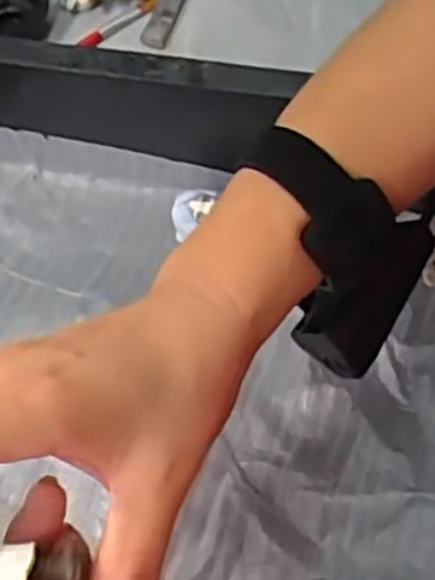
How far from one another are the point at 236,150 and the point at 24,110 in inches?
4.59

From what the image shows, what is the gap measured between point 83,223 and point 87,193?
1.8cm

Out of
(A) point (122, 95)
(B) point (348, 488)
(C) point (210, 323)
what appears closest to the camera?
(C) point (210, 323)

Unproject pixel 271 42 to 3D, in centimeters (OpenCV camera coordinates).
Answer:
(3.4, -15.2, 52.1)

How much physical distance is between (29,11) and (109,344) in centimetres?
35.0

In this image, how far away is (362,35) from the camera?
12.98 inches

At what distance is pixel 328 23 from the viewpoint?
0.52m

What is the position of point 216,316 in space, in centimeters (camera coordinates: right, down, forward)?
(0.0, 0.9, 28.5)

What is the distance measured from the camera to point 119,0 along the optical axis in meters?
0.54

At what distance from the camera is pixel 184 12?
52.6 centimetres

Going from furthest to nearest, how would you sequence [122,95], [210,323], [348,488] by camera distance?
[122,95] > [348,488] > [210,323]

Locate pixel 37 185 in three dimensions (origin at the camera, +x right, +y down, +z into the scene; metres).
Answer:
(-0.103, -0.060, 0.494)

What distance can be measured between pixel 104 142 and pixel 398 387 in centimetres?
20.5

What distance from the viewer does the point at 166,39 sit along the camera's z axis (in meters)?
0.53

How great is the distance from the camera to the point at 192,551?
0.38 meters

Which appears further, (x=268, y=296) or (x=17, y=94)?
(x=17, y=94)

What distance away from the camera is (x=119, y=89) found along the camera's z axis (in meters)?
0.42

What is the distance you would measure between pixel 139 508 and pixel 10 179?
29.5 centimetres

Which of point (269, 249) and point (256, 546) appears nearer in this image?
point (269, 249)

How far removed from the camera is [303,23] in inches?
20.38

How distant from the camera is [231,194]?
0.31 meters

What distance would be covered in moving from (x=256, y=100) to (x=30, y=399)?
0.21 m

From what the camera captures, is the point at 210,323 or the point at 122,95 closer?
the point at 210,323
